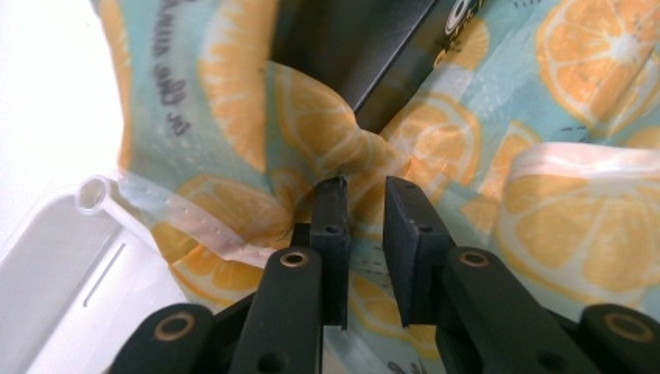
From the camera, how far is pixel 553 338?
0.050m

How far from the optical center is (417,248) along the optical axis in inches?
2.97

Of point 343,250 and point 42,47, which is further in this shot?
point 42,47

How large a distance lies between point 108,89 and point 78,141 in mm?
35

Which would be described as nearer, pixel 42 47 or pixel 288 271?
pixel 288 271

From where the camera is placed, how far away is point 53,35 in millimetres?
234

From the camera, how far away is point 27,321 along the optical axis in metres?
0.155

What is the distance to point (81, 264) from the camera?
0.535 feet

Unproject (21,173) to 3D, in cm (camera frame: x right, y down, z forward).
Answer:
(-18.9, -0.8, 20.5)

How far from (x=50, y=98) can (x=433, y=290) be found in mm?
260

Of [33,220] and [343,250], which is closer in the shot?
[343,250]

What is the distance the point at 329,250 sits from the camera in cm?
7.7

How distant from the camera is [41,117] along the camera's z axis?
21.4 centimetres

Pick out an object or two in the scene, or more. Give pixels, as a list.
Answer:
- box (343, 47)

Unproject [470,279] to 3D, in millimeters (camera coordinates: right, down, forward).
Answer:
(27, 18, 64)

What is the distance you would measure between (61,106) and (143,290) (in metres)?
0.140

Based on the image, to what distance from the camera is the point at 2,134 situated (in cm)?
22.0

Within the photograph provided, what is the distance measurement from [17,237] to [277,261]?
13.5 centimetres
